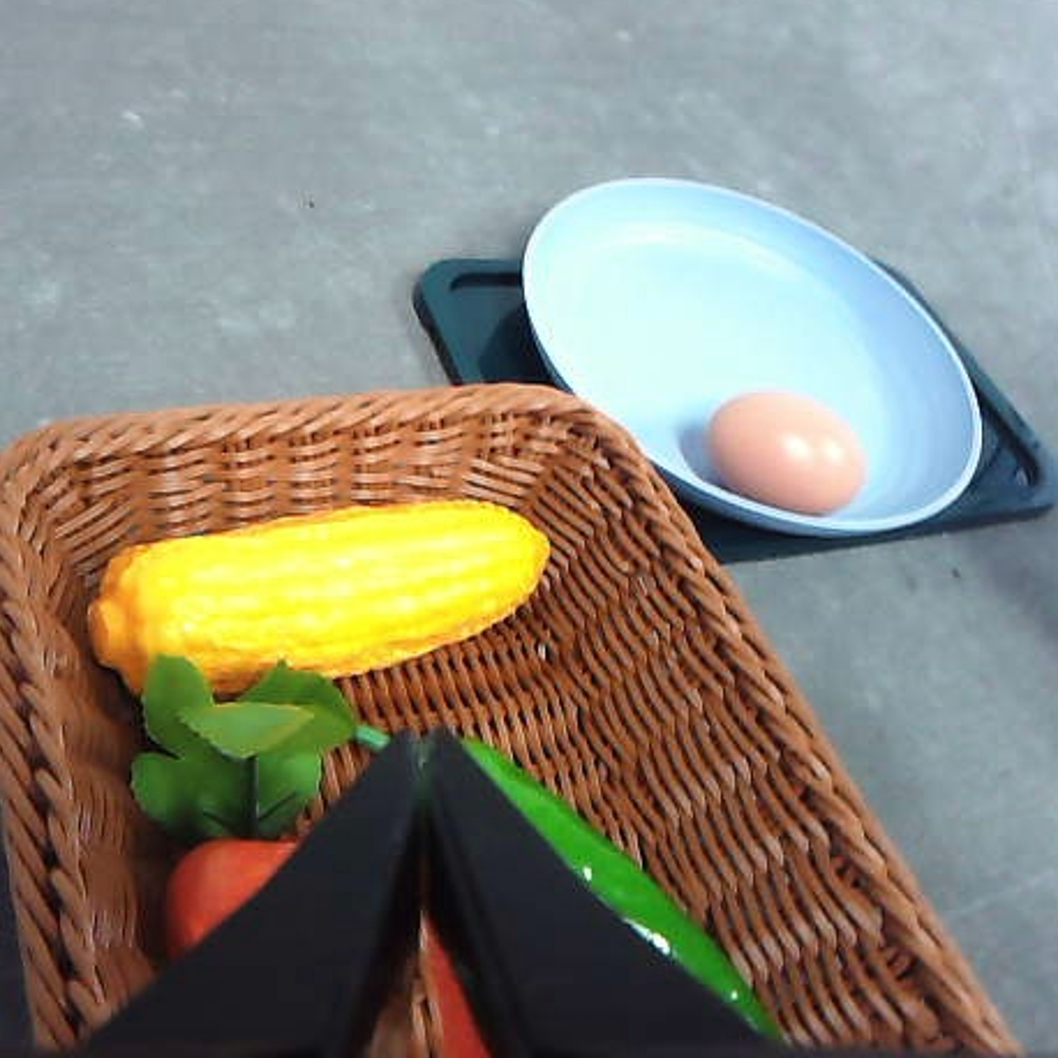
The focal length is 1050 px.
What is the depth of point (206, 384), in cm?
39.1
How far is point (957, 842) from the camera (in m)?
0.349
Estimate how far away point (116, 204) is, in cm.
44.2
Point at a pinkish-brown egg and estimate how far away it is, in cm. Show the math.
Position in the image: (784, 451)
Edge pixels: (708, 430), (864, 469)
Apparent size = √((864 - 708)² + (469 - 430)²) = 161 px
Physical size ≈ 5.8 cm
Depth = focal length × physical size / apparent size = 1050 × 5.8 / 161 = 37.8 cm
